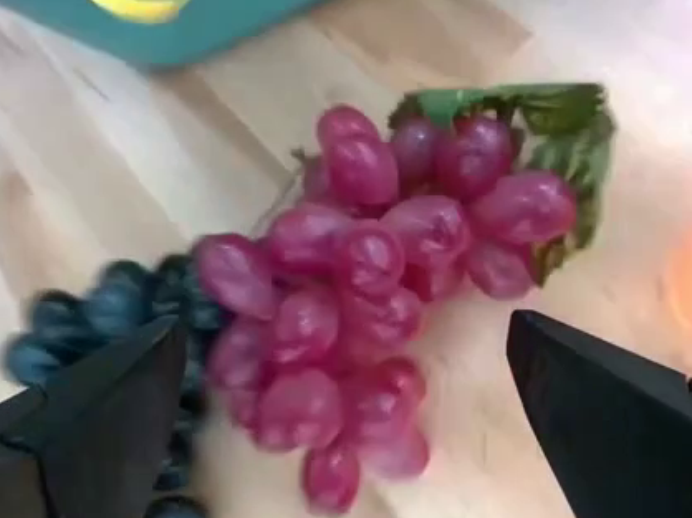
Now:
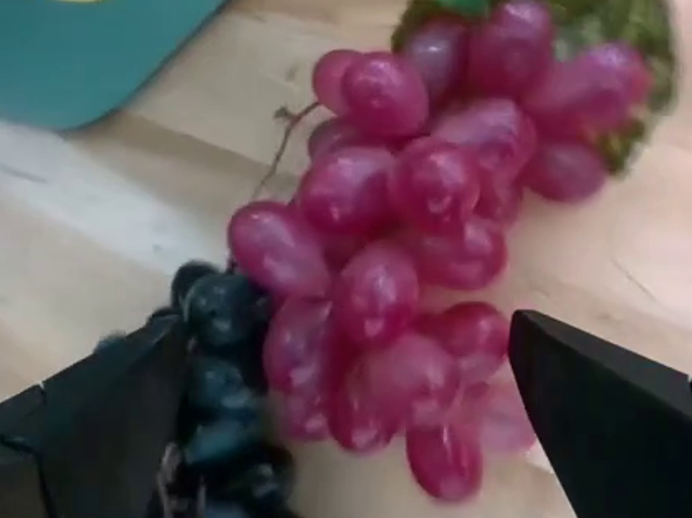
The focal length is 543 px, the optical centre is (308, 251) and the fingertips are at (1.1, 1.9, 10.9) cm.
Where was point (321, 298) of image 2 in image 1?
[263, 320]
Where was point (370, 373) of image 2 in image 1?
[276, 391]
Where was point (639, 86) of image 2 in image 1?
[564, 220]
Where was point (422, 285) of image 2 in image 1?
[342, 333]
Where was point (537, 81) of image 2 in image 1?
[487, 189]
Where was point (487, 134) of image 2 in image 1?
[432, 223]
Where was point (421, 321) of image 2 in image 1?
[329, 361]
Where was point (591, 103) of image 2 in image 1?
[521, 221]
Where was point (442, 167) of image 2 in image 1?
[370, 251]
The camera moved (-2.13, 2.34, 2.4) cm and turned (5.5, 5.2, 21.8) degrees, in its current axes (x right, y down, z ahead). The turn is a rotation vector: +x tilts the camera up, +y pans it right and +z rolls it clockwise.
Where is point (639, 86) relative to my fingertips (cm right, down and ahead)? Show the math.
Same point in image 1: (564, 220)
Lens distortion: small
Corrected for the turn = (564, 220) rotated by (-5.5, -5.2, -21.8) degrees = (487, 191)
Parallax in x = 487 - 639 = -152 px
Pixels from centre = 487 - 308 = 179 px
Depth = (focal length * move right - pixels from centre * move ahead) / parallax = (543 * (-2.13) - 179 * 2.4) / (-152) = (-1156.59 - 429.6) / (-152) = -1586.19 / (-152) = 10.4 cm
Right of the camera = (x - centre x) * depth / focal length = (639 - 308) * 10.4 / 543 = 6.3 cm
Down from the camera = (y - centre y) * depth / focal length = (86 - 251) * 10.4 / 543 = -3.2 cm
From the fingertips = (right, down, depth) - fingertips = (6.3, -3.2, 10.4) - (1.1, 1.9, 10.9) = (5.2, -5.1, -0.5) cm
Would the fingertips close on that exact spot? no
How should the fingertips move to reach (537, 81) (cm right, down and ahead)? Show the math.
Same point in image 1: (487, 189)
Lens distortion: small
Corrected for the turn = (487, 189) rotated by (-5.5, -5.2, -21.8) degrees = (409, 190)
Parallax in x = 409 - 537 = -128 px
Pixels from centre = 409 - 308 = 101 px
Depth = (focal length * move right - pixels from centre * move ahead) / parallax = (543 * (-2.13) - 101 * 2.4) / (-128) = (-1156.59 - 242.4) / (-128) = -1398.99 / (-128) = 10.9 cm
Right of the camera = (x - centre x) * depth / focal length = (537 - 308) * 10.9 / 543 = 4.6 cm
Down from the camera = (y - centre y) * depth / focal length = (81 - 251) * 10.9 / 543 = -3.4 cm
From the fingertips = (right, down, depth) - fingertips = (4.6, -3.4, 10.9) - (1.1, 1.9, 10.9) = (3.5, -5.3, 0.0) cm
Would the fingertips close on that exact spot? no
